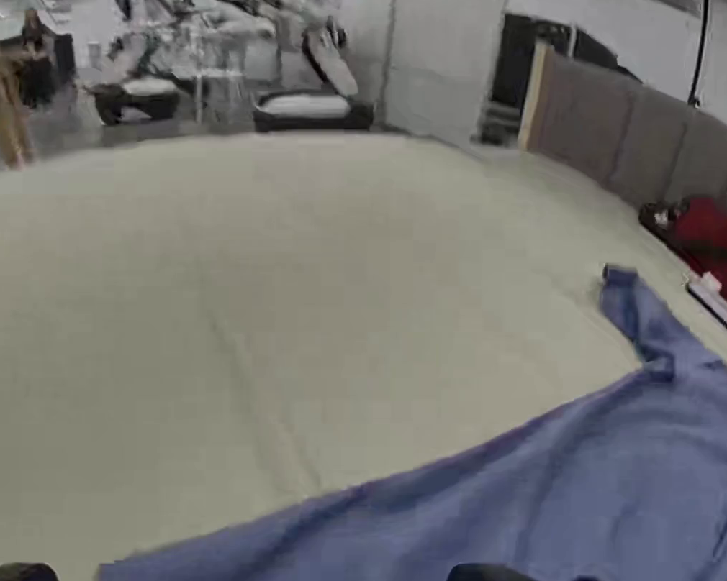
[request] How far off is point x=124, y=485 from whoever took this picture?
A: 28.6 centimeters B: 14.9 centimeters C: 7.7 centimeters D: 55.1 centimeters
[reply] B
[request] Give the range difference of point x=214, y=235 relative to point x=407, y=555.
A: 44.0 centimeters B: 22.6 centimeters
[reply] B
[request] Depth-wise, which is further back, point x=450, y=57 or point x=569, y=213?
A: point x=450, y=57 B: point x=569, y=213
[reply] A
[request] Looking at this photo, what's the depth of point x=94, y=347?
A: 38.4 centimeters B: 22.1 centimeters C: 66.6 centimeters D: 12.7 centimeters
[reply] B
[request] How far is point x=441, y=72 from where the picture was taken?
A: 710.7 centimeters B: 445.0 centimeters C: 278.6 centimeters D: 174.5 centimeters
[reply] C
